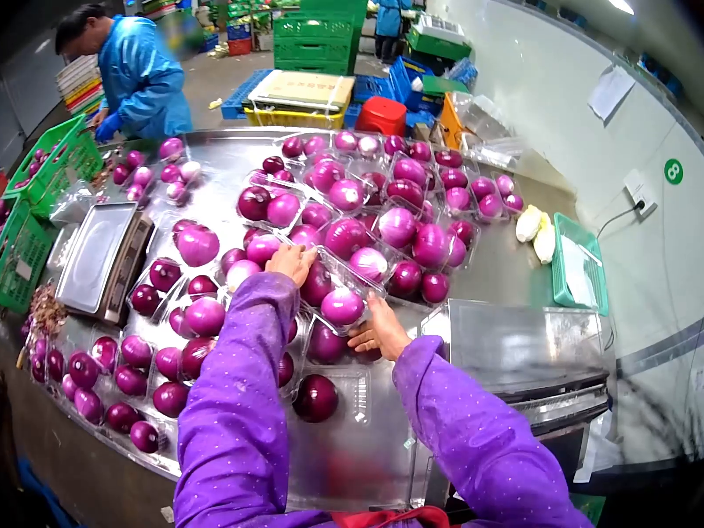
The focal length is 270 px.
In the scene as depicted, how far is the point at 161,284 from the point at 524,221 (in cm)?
105.4

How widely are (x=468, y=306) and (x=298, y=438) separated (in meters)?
0.430

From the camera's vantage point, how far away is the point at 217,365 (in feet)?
0.965

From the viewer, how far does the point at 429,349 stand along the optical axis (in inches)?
14.51

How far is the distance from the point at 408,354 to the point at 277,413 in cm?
20.3

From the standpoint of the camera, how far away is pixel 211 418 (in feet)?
0.751

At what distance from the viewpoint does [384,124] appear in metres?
1.536

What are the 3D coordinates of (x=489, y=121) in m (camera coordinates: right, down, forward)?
(0.759, -0.792, 1.211)

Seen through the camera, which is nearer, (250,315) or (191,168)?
(250,315)

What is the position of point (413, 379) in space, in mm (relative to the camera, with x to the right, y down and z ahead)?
(87, 164, 355)

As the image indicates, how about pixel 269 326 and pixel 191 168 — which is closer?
pixel 269 326

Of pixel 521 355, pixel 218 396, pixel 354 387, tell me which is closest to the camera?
pixel 218 396

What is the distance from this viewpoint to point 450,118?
4.946 feet

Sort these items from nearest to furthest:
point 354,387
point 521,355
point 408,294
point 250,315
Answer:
point 250,315
point 521,355
point 354,387
point 408,294

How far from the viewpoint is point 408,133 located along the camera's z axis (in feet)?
6.161

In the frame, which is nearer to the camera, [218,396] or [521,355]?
[218,396]

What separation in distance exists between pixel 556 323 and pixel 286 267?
57.7cm

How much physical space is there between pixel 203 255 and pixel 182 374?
24.9cm

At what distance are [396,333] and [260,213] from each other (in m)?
0.406

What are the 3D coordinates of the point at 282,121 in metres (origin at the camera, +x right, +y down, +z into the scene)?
(-0.377, -0.774, 1.295)

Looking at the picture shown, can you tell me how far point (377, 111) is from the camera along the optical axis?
60.36 inches

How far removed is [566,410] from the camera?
361 mm

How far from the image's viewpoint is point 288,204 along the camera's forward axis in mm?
577
